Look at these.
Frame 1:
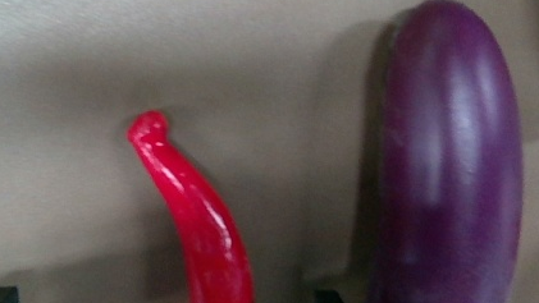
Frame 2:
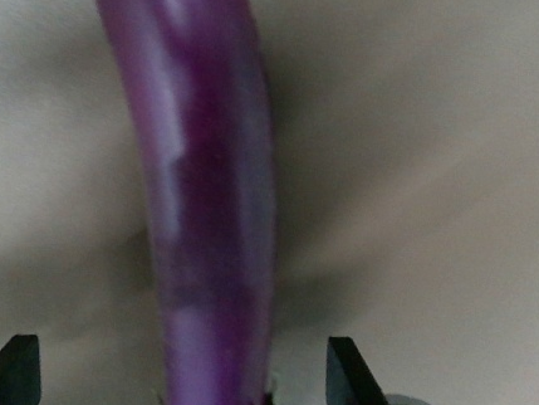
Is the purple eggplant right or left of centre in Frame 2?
left
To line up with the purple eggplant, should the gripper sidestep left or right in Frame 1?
right
